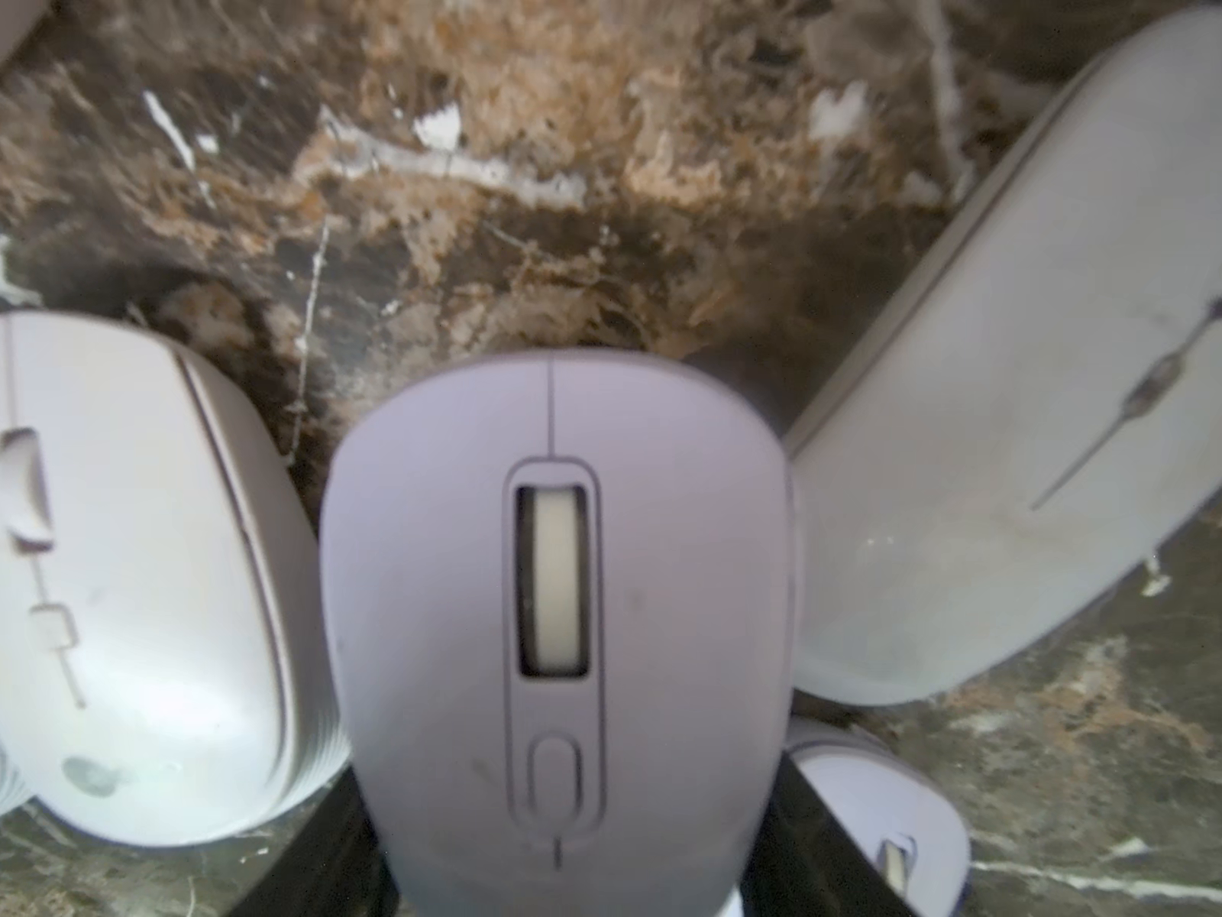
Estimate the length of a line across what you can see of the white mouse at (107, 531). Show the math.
Real size ≈ 8.6 cm
Edges: (16, 313), (234, 833)
Size in the image = √((234 − 16)² + (833 − 313)²) = 564 px
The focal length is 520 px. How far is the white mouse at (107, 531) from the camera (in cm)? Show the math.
Depth = focal length × real size ÷ size in the image = 520 × 8.6 ÷ 564 = 7.9 cm
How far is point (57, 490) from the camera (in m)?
0.076
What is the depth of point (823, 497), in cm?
7.9
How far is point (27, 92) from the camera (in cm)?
7.8
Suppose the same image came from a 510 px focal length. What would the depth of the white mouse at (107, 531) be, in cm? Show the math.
Depth = focal length × real size ÷ size in the image = 510 × 8.6 ÷ 564 = 7.8 cm
